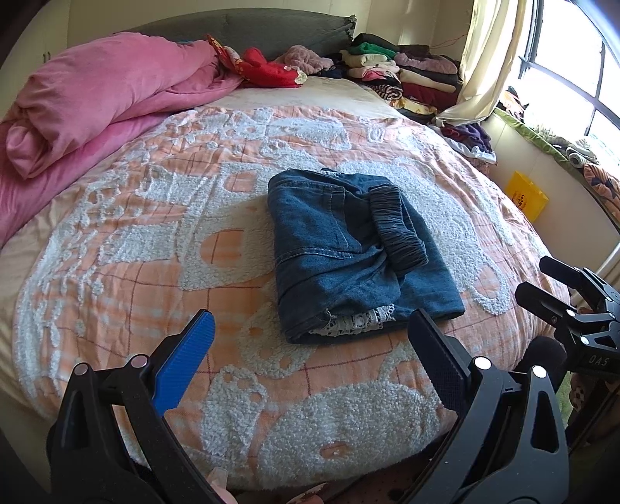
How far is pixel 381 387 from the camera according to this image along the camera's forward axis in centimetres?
17.0

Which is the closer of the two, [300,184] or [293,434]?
[293,434]

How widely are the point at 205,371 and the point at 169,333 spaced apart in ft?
0.149

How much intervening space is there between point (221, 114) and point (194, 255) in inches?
16.44

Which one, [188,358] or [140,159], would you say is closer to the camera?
[188,358]

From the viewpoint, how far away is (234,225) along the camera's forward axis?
0.263m

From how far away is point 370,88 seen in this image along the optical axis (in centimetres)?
136.8

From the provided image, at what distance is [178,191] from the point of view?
0.961ft

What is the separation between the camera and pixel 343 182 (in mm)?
255

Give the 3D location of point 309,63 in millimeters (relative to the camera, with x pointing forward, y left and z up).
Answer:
(1294, 1, 1271)

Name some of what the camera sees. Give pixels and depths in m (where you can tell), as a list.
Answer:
- rolled pink quilt [97,109]
- red garment [267,70]: 0.808 m
- yellow bag [527,196]
- orange-and-white bedspread [155,233]: 0.239 m

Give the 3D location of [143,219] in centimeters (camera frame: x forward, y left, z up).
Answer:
(25.3, 21.3, 3.7)

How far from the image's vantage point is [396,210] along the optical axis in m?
0.227

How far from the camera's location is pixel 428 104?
1.408 metres

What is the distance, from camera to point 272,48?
4.506ft

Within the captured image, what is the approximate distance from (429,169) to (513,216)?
23.2cm

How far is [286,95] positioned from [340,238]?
32.62 inches

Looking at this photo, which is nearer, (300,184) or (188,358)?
(188,358)
